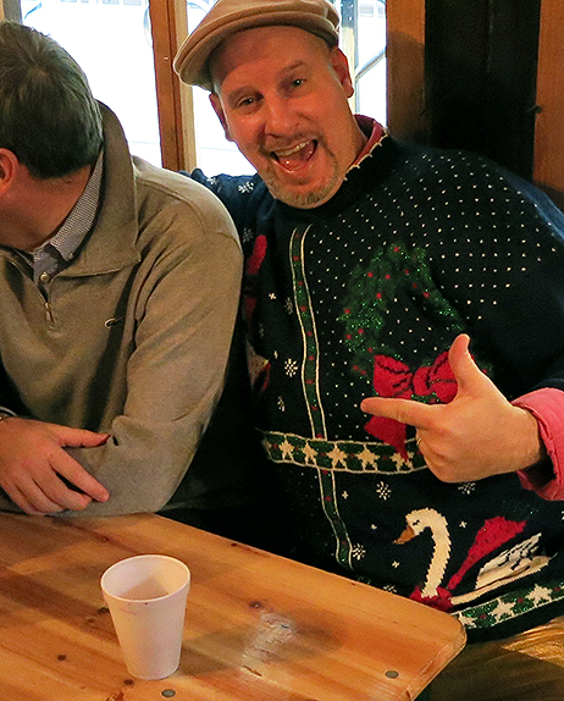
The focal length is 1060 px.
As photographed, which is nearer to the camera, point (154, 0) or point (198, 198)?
point (198, 198)

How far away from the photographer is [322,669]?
3.78 feet

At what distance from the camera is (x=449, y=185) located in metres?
1.65

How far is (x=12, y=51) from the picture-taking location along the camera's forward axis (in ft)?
5.48

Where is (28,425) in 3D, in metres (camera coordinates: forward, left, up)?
(1.63, 0.39, -0.12)

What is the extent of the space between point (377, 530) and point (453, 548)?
0.41ft

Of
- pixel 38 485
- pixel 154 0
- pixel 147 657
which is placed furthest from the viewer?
pixel 154 0

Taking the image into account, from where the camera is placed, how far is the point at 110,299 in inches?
68.6

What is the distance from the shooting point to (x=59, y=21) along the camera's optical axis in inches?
97.8

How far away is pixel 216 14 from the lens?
1.70 meters

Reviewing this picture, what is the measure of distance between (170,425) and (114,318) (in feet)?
0.80

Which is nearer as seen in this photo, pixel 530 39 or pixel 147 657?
pixel 147 657

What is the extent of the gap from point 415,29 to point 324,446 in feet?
2.38

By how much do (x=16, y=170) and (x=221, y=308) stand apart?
39 cm

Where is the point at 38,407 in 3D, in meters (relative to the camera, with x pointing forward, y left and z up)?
(1.89, 0.43, -0.10)

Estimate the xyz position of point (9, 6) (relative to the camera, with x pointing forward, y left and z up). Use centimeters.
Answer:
(253, 63, 79)

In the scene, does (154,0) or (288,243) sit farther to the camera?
(154,0)

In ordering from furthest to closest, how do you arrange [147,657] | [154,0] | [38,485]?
1. [154,0]
2. [38,485]
3. [147,657]

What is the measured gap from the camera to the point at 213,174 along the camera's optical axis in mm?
2246

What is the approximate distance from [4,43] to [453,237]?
746mm

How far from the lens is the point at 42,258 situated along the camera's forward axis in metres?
1.76

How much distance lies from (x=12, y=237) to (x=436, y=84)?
76 centimetres

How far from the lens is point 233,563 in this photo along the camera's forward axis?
4.53ft
